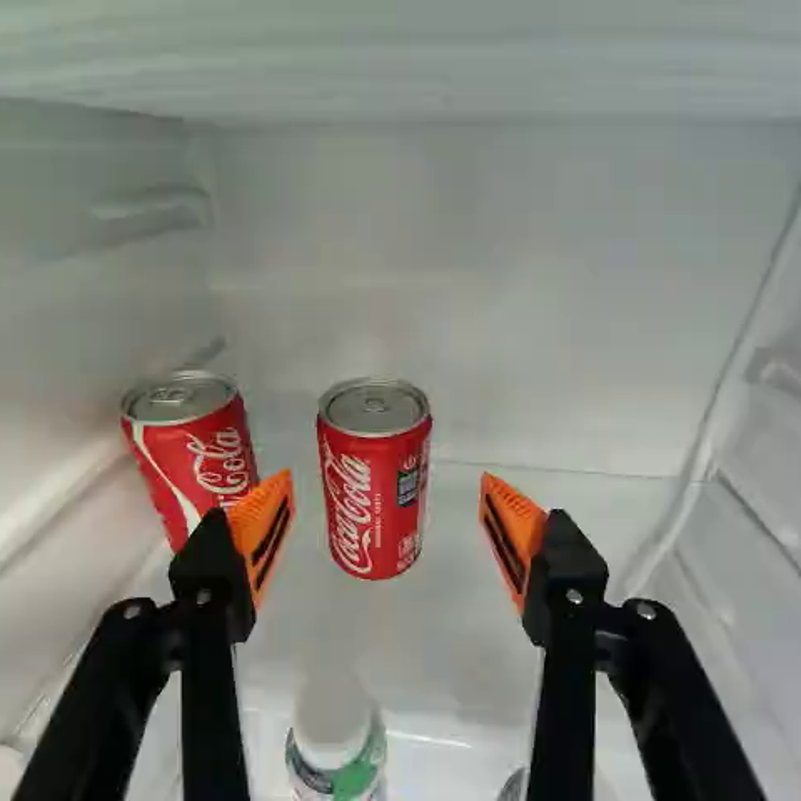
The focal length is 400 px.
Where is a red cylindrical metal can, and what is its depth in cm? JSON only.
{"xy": [376, 421], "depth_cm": 19.0}
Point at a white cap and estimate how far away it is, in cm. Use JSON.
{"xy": [334, 708], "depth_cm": 20.4}
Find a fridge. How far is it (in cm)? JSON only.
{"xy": [609, 224], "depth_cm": 23.8}
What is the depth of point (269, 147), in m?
0.241
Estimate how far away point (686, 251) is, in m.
0.239
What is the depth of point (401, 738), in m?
0.324
